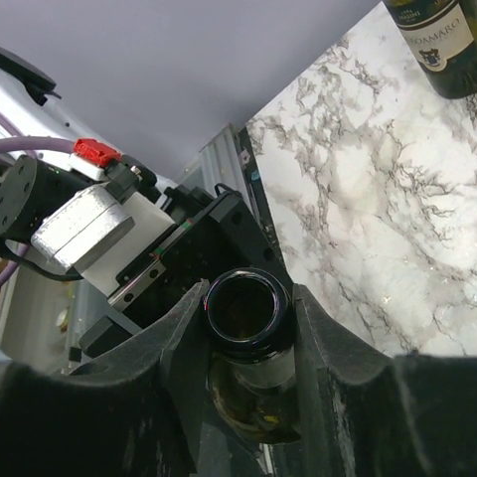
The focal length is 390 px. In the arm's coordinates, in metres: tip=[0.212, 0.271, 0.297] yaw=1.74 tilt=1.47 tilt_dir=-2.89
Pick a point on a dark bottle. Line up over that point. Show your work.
Dark bottle: at (248, 315)
Where the gripper would land: (470, 398)
Error right in the image ≈ 0.009 m, ignoring height (the point only appears left of the landing spot because of the viewpoint)
Error up in the image ≈ -0.015 m, ignoring height (the point only appears above the landing spot because of the viewpoint)
Image right, in the arm's axes = (cos(yaw), sin(yaw)) = (cos(1.74), sin(1.74)) = (-0.168, 0.986)
Image up, in the arm's axes = (-sin(yaw), cos(yaw)) = (-0.986, -0.168)
Move = error right × image right + error up × image up = 0.009 × (-0.168, 0.986) + (-0.015) × (-0.986, -0.168) = (0.013, 0.011) m
New position = tip + move = (0.212, 0.271) + (0.013, 0.011) = (0.225, 0.282) m
Length of the move = √(0.013² + 0.011²) = 0.017 m
Already lined up (within 0.02 m)? 0.017 < 0.02, so yes
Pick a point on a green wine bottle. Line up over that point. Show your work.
Green wine bottle: at (444, 32)
Where the gripper would land: (470, 398)
Error right in the image ≈ 0.094 m, ignoring height (the point only appears left of the landing spot because of the viewpoint)
Error up in the image ≈ 0.318 m
Image right, in the arm's axes = (cos(yaw), sin(yaw)) = (cos(1.74), sin(1.74)) = (-0.168, 0.986)
Image up, in the arm's axes = (-sin(yaw), cos(yaw)) = (-0.986, -0.168)
Move = error right × image right + error up × image up = 0.094 × (-0.168, 0.986) + 0.318 × (-0.986, -0.168) = (-0.329, 0.039) m
New position = tip + move = (0.212, 0.271) + (-0.329, 0.039) = (-0.117, 0.310) m
Length of the move = √((-0.329)² + 0.039²) = 0.331 m
Already lined up (within 0.02 m)? 0.331 ≥ 0.02, so no
